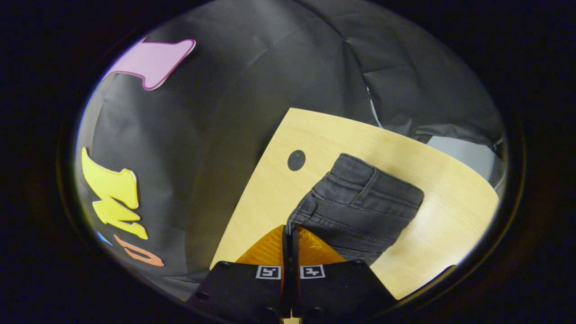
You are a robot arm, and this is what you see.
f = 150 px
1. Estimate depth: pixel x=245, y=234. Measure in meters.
0.412
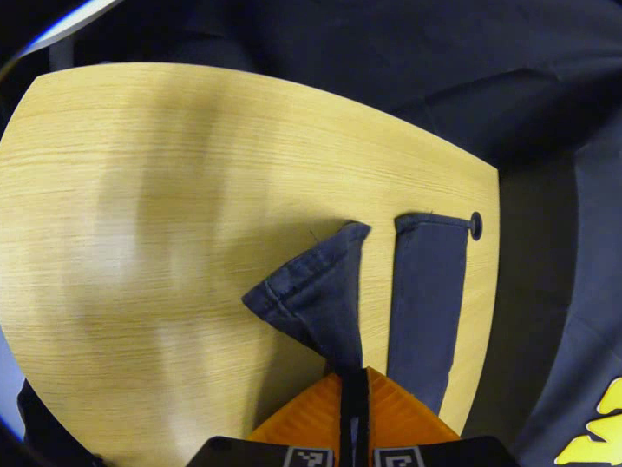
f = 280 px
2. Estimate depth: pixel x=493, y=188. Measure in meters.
0.479
